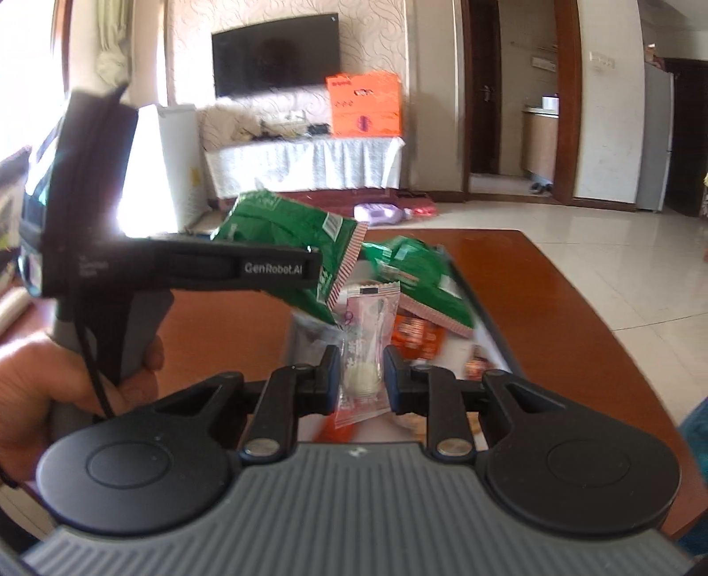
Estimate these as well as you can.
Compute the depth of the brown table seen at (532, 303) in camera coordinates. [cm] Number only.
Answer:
37.6
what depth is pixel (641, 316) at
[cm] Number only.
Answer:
99.0
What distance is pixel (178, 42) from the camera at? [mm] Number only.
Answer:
1814
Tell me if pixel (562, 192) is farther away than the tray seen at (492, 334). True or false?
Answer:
true
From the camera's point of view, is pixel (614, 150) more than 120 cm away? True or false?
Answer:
true
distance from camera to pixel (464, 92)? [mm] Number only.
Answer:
1982
